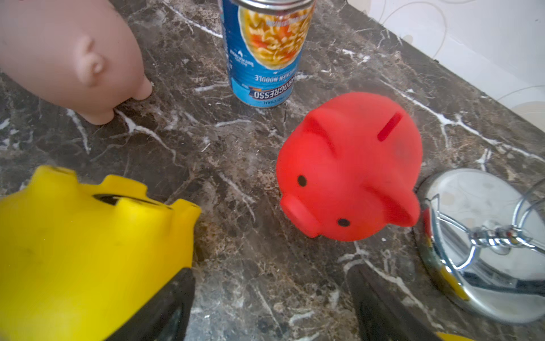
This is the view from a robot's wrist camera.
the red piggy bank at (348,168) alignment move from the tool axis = 4 centimeters right, 4 centimeters up
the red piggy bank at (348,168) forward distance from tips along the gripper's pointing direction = 4 centimeters
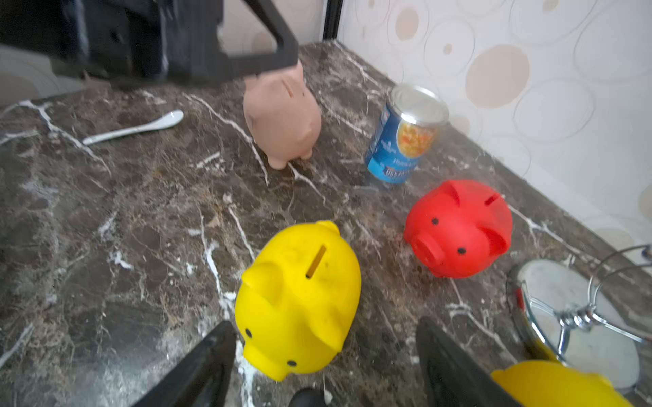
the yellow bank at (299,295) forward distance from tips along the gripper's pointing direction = 5 centimeters
